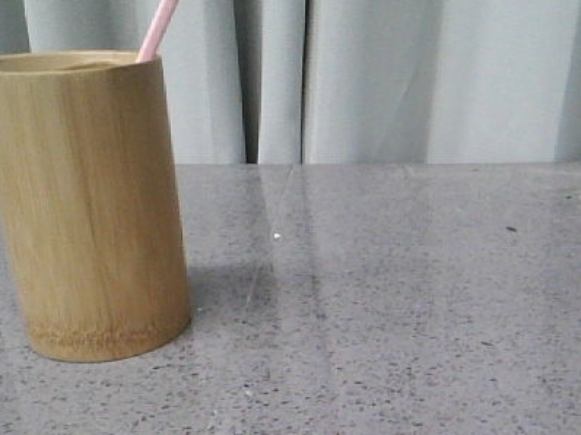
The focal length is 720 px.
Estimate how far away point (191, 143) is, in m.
0.675
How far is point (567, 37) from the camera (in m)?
0.624
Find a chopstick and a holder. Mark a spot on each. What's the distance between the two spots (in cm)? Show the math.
Chopstick: pixel (164, 10), depth ~ 31.1 cm
Holder: pixel (82, 205), depth ~ 30.0 cm
Offset across the image ~ 9.1 cm
Depth offset = 31.1 - 30.0 = 1.1 cm
Distance = sqrt(offset across the image**2 + depth offset**2) = sqrt(9.1**2 + 1.1**2) = 9.2 cm
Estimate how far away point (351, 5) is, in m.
0.622
